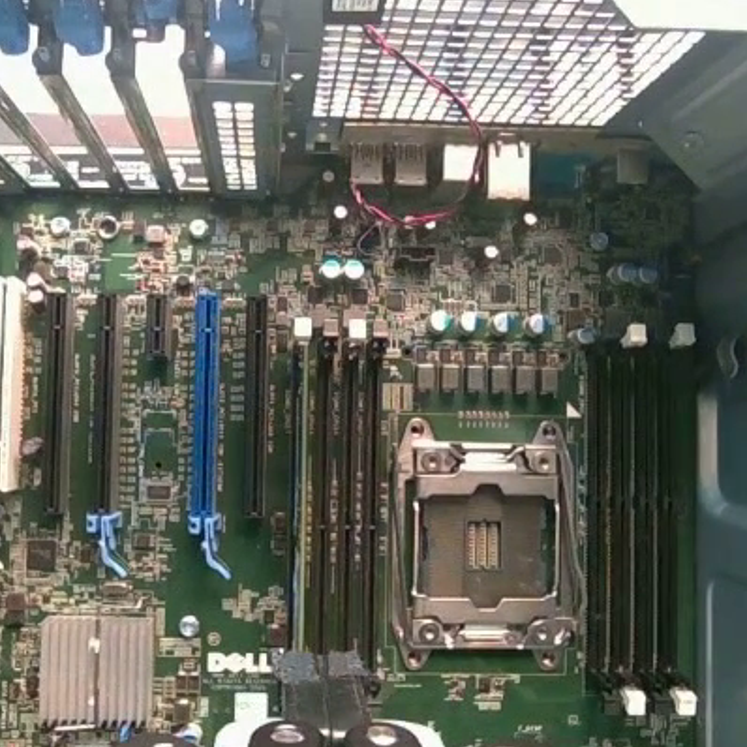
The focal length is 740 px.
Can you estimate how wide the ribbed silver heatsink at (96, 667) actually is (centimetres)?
4 centimetres
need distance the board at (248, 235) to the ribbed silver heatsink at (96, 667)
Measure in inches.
7 inches
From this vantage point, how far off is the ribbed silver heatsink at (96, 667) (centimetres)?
30 centimetres
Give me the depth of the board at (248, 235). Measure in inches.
12 inches
